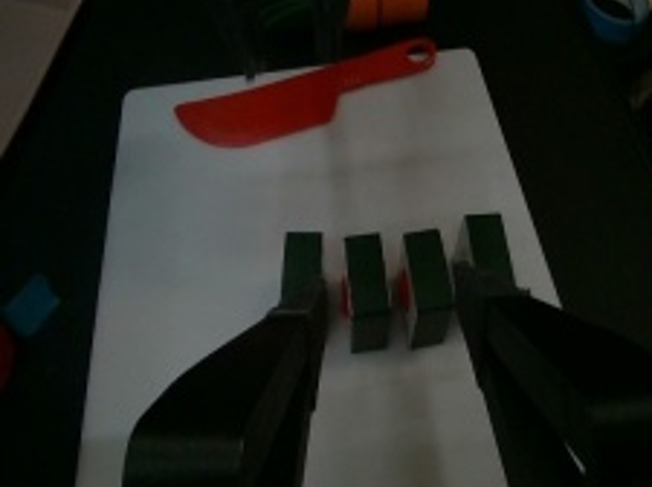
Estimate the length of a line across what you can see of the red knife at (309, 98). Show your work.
True size ≈ 17.5 cm
Edge pixels: (189, 132), (432, 64)
Size in pixels = √((432 - 189)² + (132 - 64)²) = 252 px
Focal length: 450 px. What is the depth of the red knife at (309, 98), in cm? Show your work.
Distance from the camera = focal length · true size / size in pixels = 450 · 17.5 / 252 = 31.2 cm
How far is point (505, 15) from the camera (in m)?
0.371
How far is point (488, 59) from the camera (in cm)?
34.7
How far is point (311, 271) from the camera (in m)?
0.220
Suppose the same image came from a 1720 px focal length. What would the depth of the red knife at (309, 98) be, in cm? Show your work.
Distance from the camera = focal length · true size / size in pixels = 1720 · 17.5 / 252 = 119.4 cm
